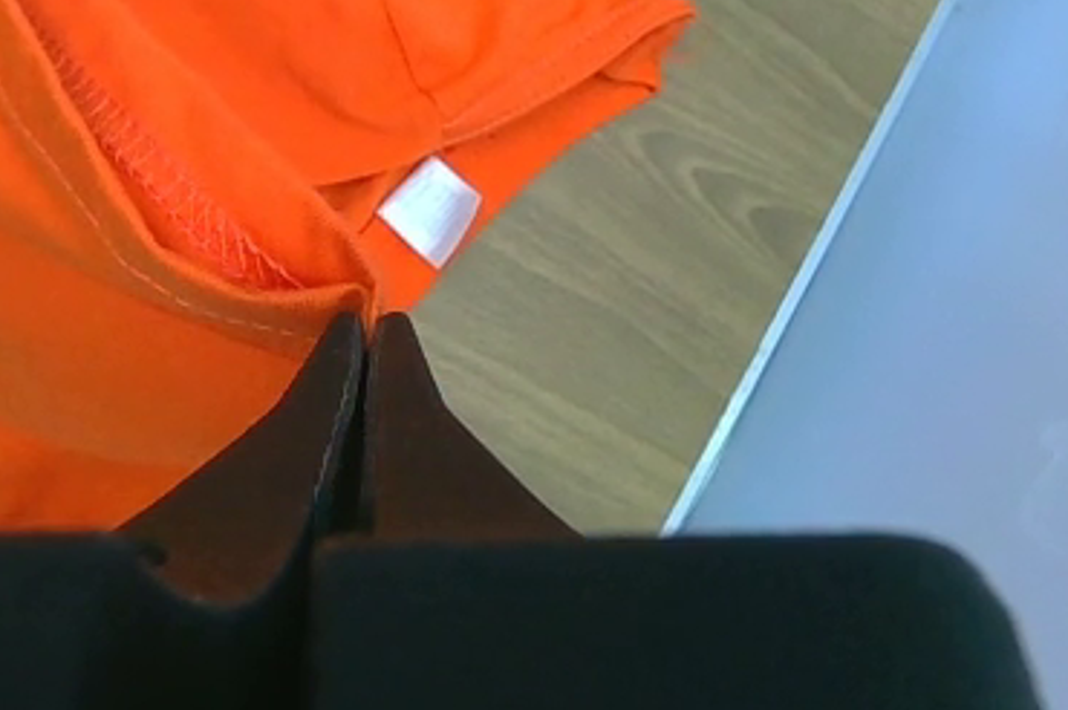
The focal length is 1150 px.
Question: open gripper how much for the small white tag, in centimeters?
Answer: I'd say 2.5 centimetres.

